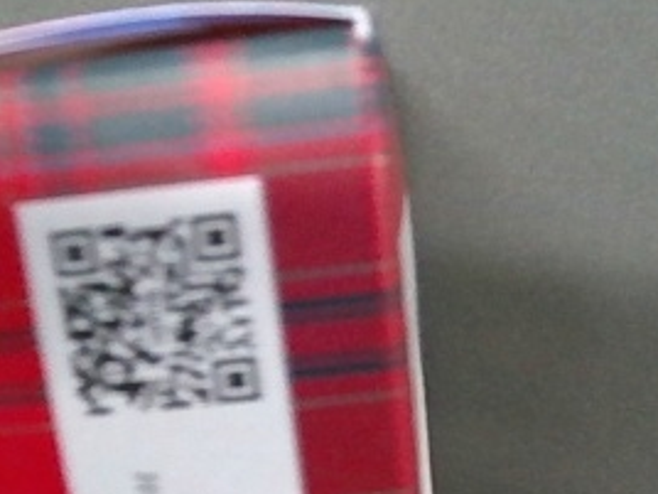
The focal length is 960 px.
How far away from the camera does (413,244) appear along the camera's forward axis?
0.173m

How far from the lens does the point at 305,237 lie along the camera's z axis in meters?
0.079

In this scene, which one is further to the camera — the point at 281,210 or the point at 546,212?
the point at 546,212

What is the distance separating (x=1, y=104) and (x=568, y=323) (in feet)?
0.403

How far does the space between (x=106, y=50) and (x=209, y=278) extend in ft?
0.064

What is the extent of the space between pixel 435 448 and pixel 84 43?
12.1 centimetres

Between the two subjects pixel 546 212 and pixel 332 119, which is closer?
pixel 332 119

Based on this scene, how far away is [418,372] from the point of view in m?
0.179

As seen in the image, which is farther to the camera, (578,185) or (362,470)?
(578,185)

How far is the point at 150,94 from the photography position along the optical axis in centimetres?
7.6

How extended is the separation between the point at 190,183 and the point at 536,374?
0.114 metres

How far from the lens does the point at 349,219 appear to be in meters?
0.079

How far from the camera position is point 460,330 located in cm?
17.5

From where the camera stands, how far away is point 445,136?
0.170m

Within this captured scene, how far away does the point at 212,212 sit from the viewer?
3.09 inches

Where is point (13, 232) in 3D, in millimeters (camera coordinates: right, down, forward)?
(-26, -1, 80)

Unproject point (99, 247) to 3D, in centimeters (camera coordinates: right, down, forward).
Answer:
(-1.9, 0.0, 7.9)

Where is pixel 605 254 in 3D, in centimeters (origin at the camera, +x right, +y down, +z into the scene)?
(5.0, 0.2, 17.3)

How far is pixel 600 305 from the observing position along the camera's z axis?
6.87 inches
